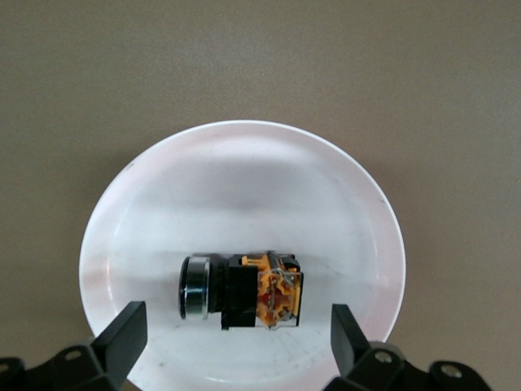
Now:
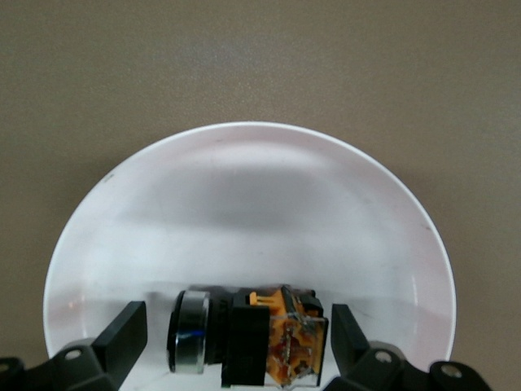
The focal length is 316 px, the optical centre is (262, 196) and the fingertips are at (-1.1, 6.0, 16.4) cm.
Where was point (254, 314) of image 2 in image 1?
[245, 271]
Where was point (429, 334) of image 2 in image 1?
[386, 285]
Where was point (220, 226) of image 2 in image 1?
[218, 205]
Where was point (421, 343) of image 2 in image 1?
[380, 292]
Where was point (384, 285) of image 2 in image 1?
[351, 248]
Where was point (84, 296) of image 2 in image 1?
[109, 265]
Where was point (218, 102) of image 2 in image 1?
[214, 103]
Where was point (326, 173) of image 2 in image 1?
[303, 160]
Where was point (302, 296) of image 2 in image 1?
[284, 258]
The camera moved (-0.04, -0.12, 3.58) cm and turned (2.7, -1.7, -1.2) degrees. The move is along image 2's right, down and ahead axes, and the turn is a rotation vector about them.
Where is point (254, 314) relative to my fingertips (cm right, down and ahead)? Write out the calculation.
Same point in image 1: (245, 271)
Lens distortion: small
With the camera's turn undone = (245, 271) rotated by (-2.7, 1.7, 1.2) degrees = (252, 287)
Disparity in y = 287 - 314 = -27 px
Pixels from centre = 287 - 196 = 91 px
Depth = (focal length * move down - pixels from centre * move ahead) / disparity = (316 * (-0.12) - 91 * 3.58) / (-27) = (-37.92 - 325.78) / (-27) = -363.7 / (-27) = 13.5 cm
Right of the camera = (x - centre x) * depth / focal length = (254 - 262) * 13.5 / 316 = -0.3 cm
Down from the camera = (y - centre y) * depth / focal length = (314 - 196) * 13.5 / 316 = 5.0 cm
From the fingertips = (right, down, depth) - fingertips = (-0.3, 5.0, 13.5) - (-1.1, 6.0, 16.4) = (0.8, -1.0, -2.9) cm
If I closed now, would that point be between the fingertips? maybe
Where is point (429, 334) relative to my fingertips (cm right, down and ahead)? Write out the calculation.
Same point in image 1: (386, 285)
Lens distortion: small
With the camera's turn undone = (386, 285) rotated by (-2.7, 1.7, 1.2) degrees = (397, 305)
Disparity in x = 397 - 429 = -32 px
Pixels from centre = 397 - 262 = 135 px
Depth = (focal length * move right - pixels from centre * move ahead) / disparity = (316 * (-0.04) - 135 * 3.58) / (-32) = (-12.64 - 483.3) / (-32) = -495.94 / (-32) = 15.5 cm
Right of the camera = (x - centre x) * depth / focal length = (429 - 262) * 15.5 / 316 = 8.2 cm
Down from the camera = (y - centre y) * depth / focal length = (334 - 196) * 15.5 / 316 = 6.8 cm
From the fingertips = (right, down, depth) - fingertips = (8.2, 6.8, 15.5) - (-1.1, 6.0, 16.4) = (9.3, 0.8, -0.9) cm
If I closed now, would that point be between the fingertips? no
